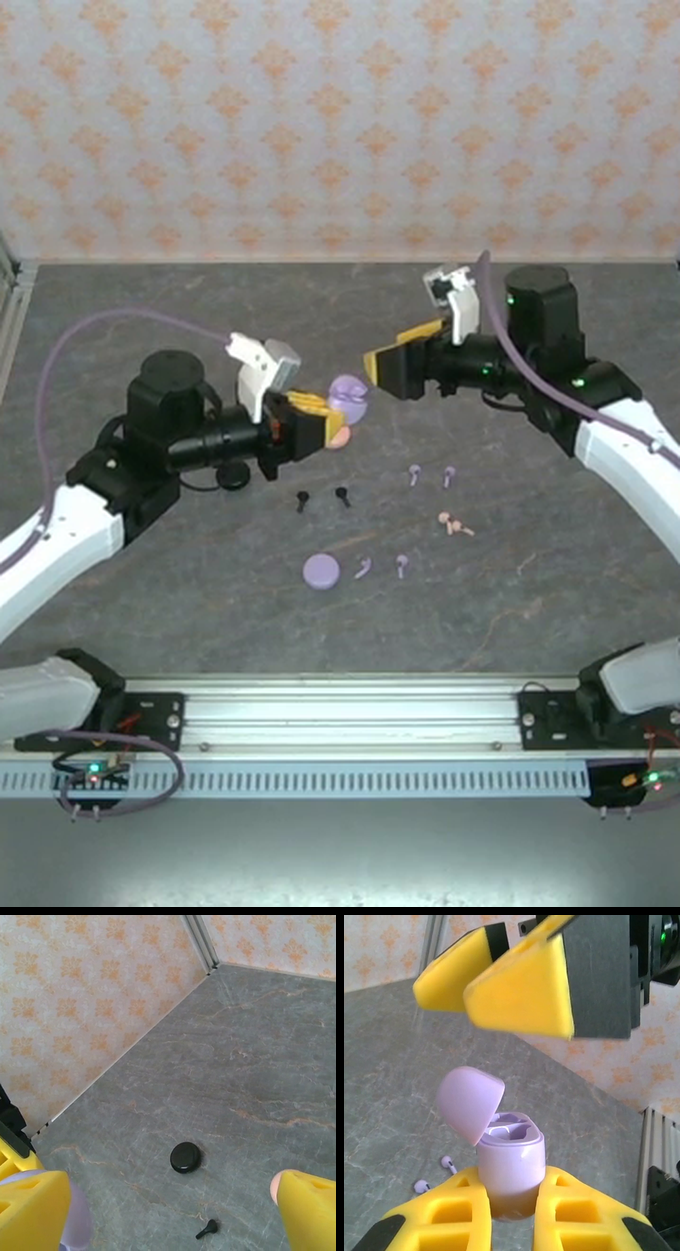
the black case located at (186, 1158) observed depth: 0.411 m
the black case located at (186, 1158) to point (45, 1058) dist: 0.483 m
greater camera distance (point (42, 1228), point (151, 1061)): point (151, 1061)
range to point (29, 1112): 0.741 m
